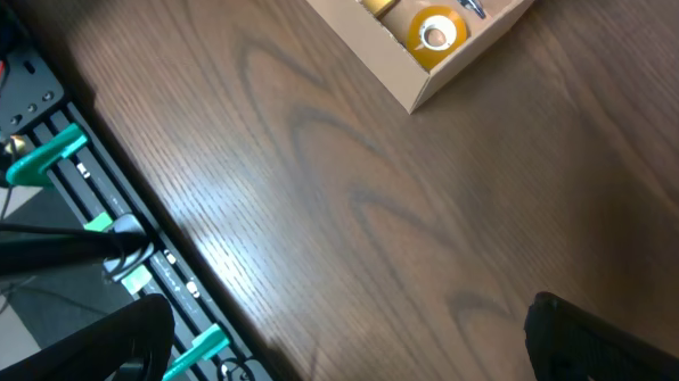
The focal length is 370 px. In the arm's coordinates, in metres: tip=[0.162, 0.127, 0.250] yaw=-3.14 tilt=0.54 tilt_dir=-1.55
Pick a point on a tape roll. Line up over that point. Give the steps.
Tape roll: at (436, 18)
Where the gripper would land: (348, 253)
Error right in the image ≈ 0.084 m
Error up in the image ≈ 0.227 m
Image right, in the arm's axes = (cos(yaw), sin(yaw)) = (cos(-3.14), sin(-3.14)) = (-1.000, -0.002)
Image up, in the arm's axes = (-sin(yaw), cos(yaw)) = (0.002, -1.000)
Move = error right × image right + error up × image up = 0.084 × (-1.000, -0.002) + 0.227 × (0.002, -1.000) = (-0.084, -0.227) m
Goal = tip + move = (0.162, 0.127) + (-0.084, -0.227) = (0.078, -0.100) m
Length of the move = √((-0.084)² + (-0.227)²) = 0.242 m
Lined up already (within 0.02 m)? 0.242 ≥ 0.02, so no
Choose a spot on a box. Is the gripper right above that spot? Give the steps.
Box: at (374, 36)
Where the gripper would land: (348, 253)
Error right in the image ≈ 0.019 m
Error up in the image ≈ 0.175 m
Image right, in the arm's axes = (cos(yaw), sin(yaw)) = (cos(-3.14), sin(-3.14)) = (-1.000, -0.002)
Image up, in the arm's axes = (-sin(yaw), cos(yaw)) = (0.002, -1.000)
Move = error right × image right + error up × image up = 0.019 × (-1.000, -0.002) + 0.175 × (0.002, -1.000) = (-0.019, -0.175) m
Goal = tip + move = (0.162, 0.127) + (-0.019, -0.175) = (0.143, -0.048) m
Length of the move = √((-0.019)² + (-0.175)²) = 0.176 m
Lined up (within 0.02 m)? 0.176 ≥ 0.02, so no
